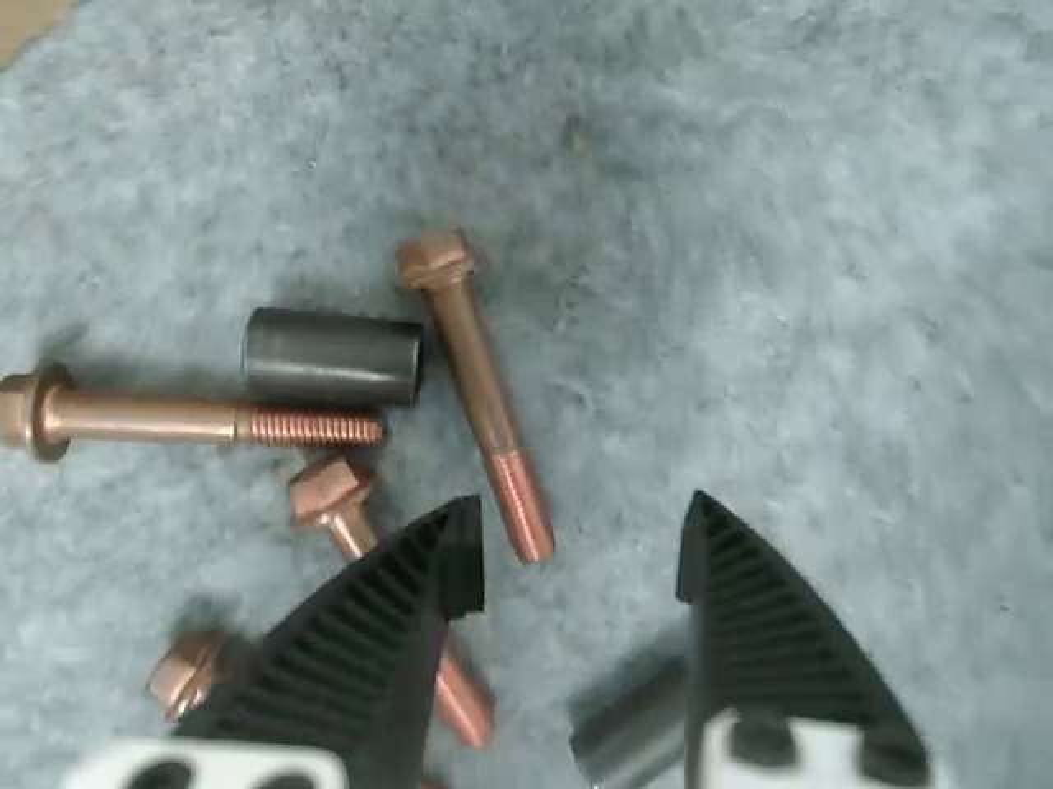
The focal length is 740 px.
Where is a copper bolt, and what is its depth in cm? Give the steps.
Position in the image: (436, 263)
Edges: (426, 236), (526, 561)
Apparent size = √((526 − 426)² + (561 − 236)²) = 340 px
Real size ≈ 7.4 cm
Distance from the camera = focal length × real size ÷ apparent size = 740 × 7.4 ÷ 340 = 16.1 cm
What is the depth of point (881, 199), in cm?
16.7
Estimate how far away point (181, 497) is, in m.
0.165
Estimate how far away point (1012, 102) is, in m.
0.167
